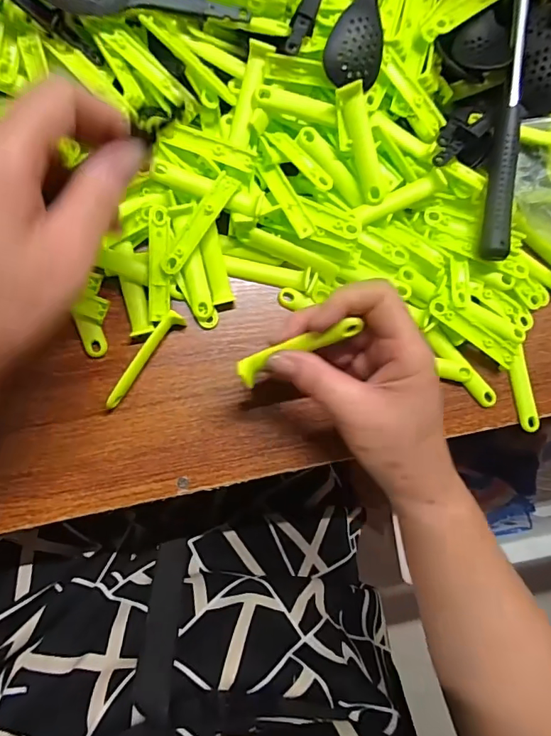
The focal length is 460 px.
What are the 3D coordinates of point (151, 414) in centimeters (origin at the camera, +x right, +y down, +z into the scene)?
(-8.4, 3.2, 31.5)

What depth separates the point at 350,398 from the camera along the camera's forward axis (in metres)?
0.265

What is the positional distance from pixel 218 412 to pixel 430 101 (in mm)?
263

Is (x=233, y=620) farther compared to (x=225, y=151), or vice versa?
(x=233, y=620)

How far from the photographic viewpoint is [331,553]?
0.457m

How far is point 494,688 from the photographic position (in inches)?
11.21

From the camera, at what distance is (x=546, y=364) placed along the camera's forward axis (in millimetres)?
356

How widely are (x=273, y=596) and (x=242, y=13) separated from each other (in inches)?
16.70

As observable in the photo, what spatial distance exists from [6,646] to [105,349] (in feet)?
0.748

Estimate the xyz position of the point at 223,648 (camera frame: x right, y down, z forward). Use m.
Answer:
(-0.036, 0.195, 0.321)

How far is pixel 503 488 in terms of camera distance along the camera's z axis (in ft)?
2.412

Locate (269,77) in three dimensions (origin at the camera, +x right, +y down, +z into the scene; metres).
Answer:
(-0.004, -0.195, 0.310)

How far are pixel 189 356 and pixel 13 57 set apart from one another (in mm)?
217

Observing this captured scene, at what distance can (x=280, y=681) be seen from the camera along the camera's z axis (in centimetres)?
32.3

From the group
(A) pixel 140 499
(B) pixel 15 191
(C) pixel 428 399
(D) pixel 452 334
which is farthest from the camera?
(D) pixel 452 334

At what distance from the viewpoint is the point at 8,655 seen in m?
0.330

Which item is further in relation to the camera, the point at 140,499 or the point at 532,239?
the point at 532,239

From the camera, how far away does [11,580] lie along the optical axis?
1.172 ft

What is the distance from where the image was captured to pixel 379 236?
33.3 centimetres

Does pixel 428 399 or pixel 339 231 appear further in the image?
pixel 339 231

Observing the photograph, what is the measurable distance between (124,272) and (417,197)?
0.210 metres

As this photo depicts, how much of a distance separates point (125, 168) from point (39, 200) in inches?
1.73

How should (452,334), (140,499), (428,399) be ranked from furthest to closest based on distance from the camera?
1. (452,334)
2. (140,499)
3. (428,399)
